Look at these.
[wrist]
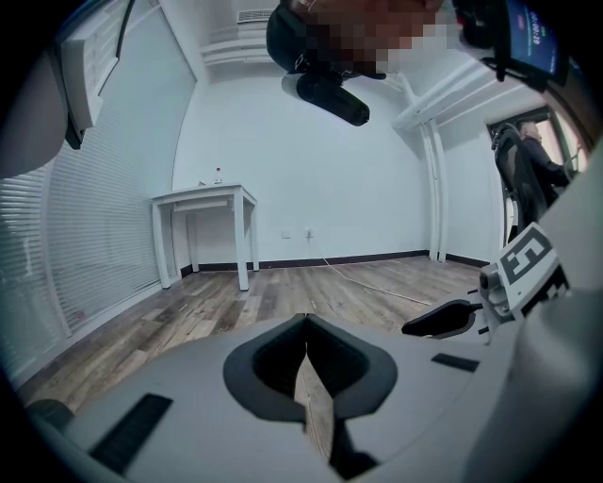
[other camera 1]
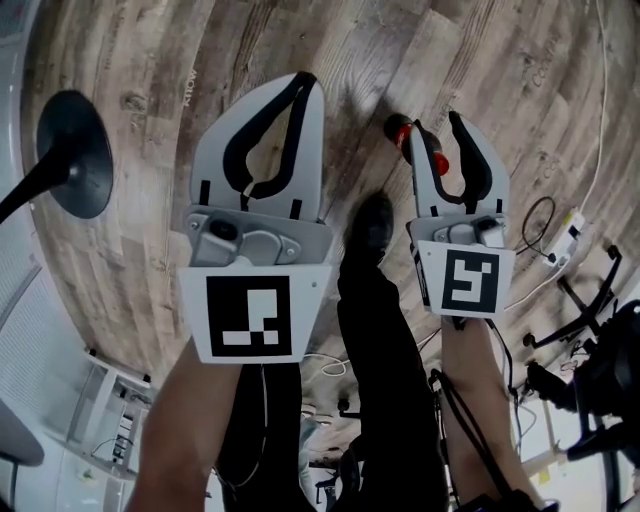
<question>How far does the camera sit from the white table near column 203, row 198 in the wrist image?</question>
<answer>89 centimetres</answer>
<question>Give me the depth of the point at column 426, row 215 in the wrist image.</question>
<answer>183 centimetres</answer>
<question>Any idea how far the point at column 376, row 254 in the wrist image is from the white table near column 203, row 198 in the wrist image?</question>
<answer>197 centimetres</answer>
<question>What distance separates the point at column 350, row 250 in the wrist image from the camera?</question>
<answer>169 centimetres</answer>
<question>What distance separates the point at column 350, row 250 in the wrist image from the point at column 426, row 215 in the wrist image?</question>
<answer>151 centimetres</answer>
